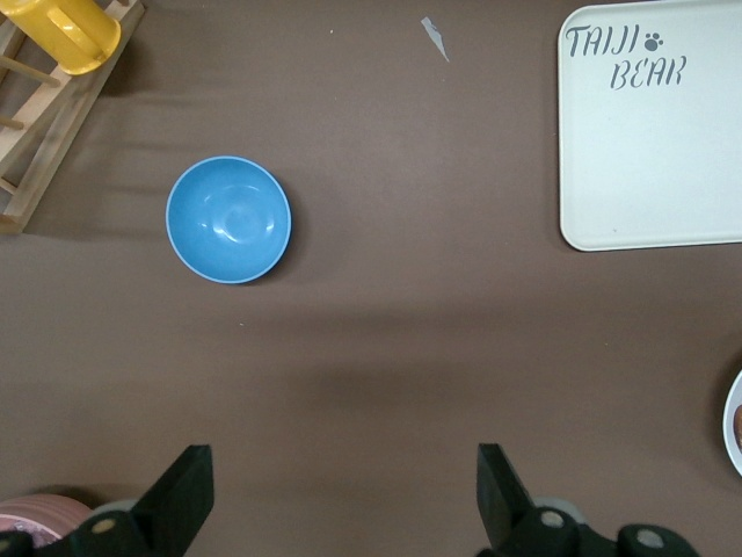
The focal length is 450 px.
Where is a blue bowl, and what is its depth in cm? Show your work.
Location: (227, 214)
Opposite edges: (228, 157), (228, 282)
Size in the image = 282 − 157 = 125 px
Physical size ≈ 13.5 cm
Distance from the camera = focal length × physical size ÷ size in the image = 450 × 13.5 ÷ 125 = 48.6 cm
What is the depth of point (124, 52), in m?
0.50
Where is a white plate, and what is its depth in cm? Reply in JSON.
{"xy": [650, 151], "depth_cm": 50.6}
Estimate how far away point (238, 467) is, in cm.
56.5
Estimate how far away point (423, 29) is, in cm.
49.5
